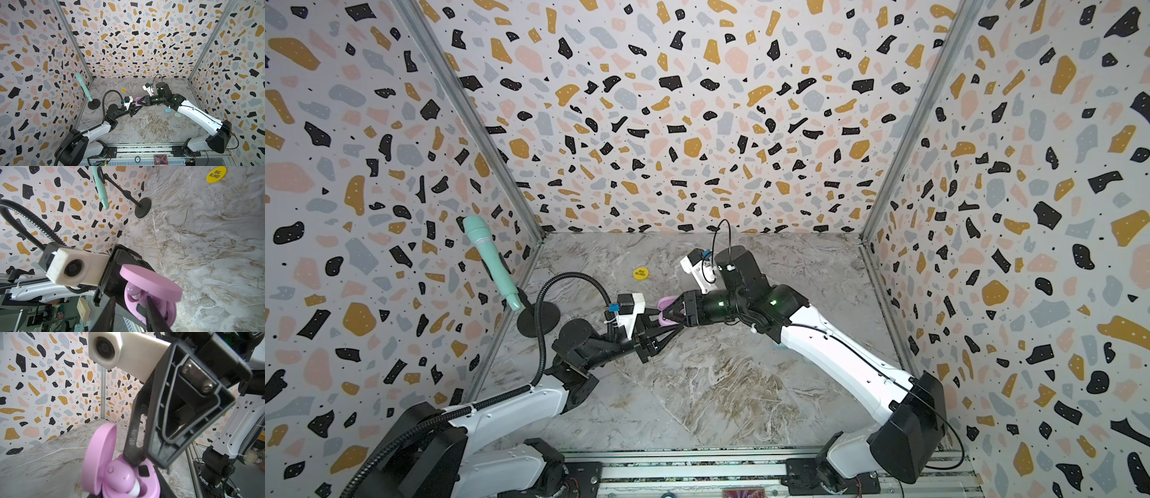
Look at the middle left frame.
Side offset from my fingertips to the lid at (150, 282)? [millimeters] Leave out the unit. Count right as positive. 16
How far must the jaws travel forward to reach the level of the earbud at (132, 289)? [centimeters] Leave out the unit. 1.3
